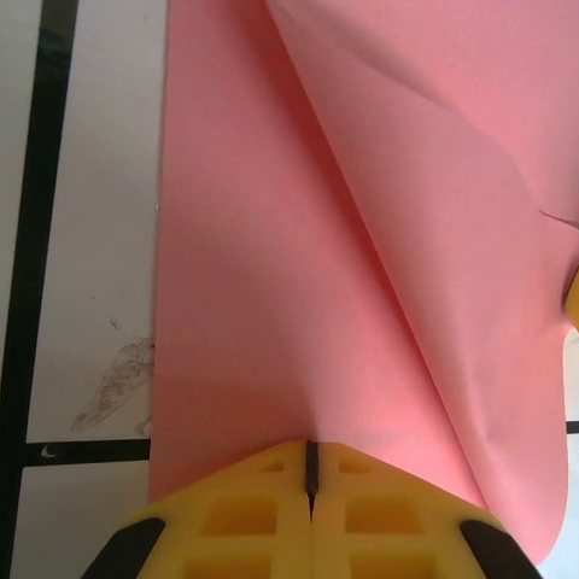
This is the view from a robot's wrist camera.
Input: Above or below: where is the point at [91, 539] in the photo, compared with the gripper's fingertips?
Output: Below
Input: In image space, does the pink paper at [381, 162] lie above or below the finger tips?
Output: Above
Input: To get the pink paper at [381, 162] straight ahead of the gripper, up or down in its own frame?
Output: Up
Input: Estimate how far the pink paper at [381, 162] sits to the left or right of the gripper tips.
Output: Right by 1.2 centimetres
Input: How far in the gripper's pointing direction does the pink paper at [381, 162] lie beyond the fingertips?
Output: 1.6 centimetres
